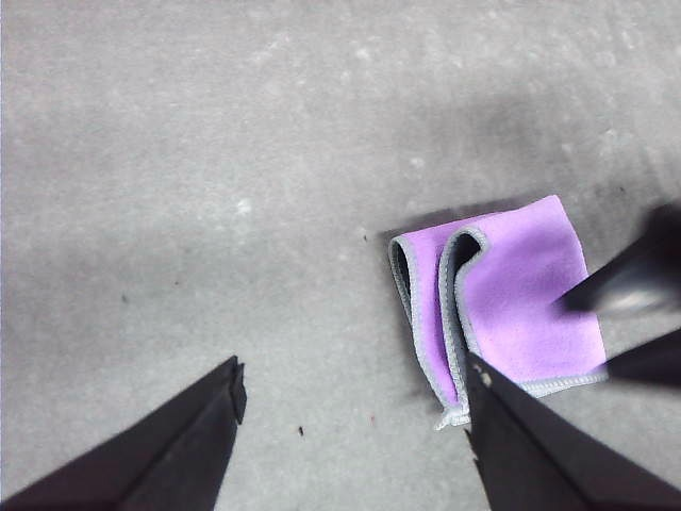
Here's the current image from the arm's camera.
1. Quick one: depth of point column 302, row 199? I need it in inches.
Its depth is about 12.5 inches.
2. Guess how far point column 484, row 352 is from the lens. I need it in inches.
Maybe 12.3 inches.
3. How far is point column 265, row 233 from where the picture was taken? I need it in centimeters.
30.6 centimeters.
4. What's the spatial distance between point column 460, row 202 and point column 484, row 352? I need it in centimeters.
Around 10.7 centimeters, point to point.
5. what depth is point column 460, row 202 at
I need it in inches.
Maybe 13.7 inches.
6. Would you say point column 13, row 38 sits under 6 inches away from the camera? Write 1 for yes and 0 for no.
0
